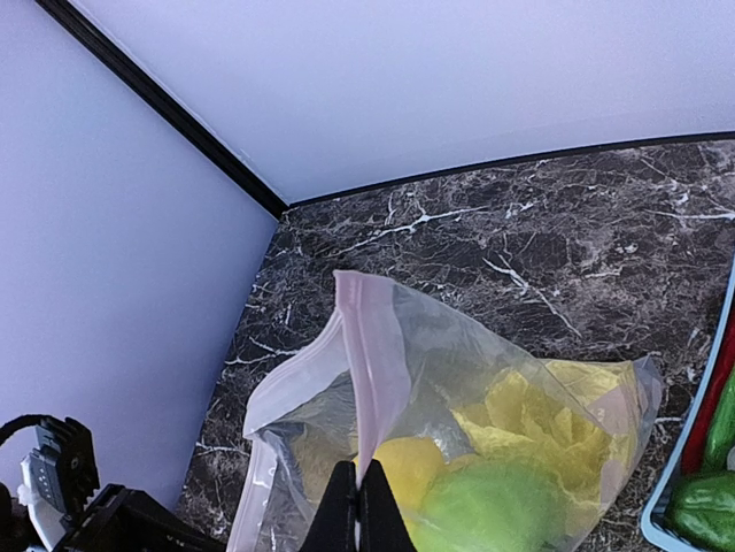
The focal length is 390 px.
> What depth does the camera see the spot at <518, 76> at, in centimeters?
It's 45.3 centimeters away.
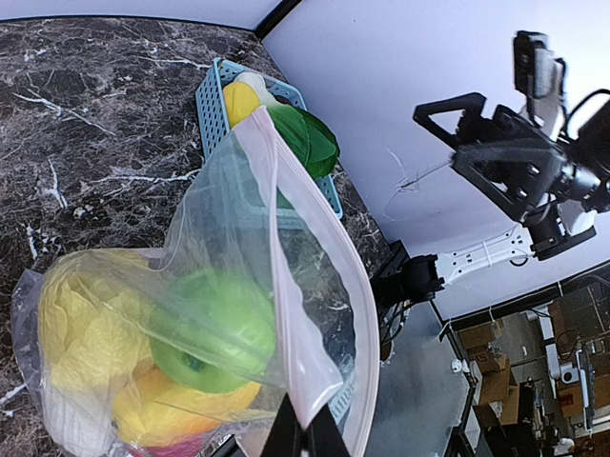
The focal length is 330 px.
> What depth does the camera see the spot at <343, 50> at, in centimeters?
It's 75.5 centimeters away.
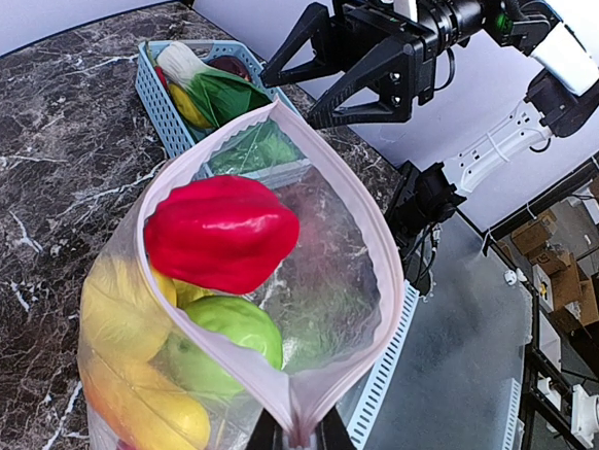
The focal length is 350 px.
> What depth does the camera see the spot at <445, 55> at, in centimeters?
It's 62.6 centimeters away.
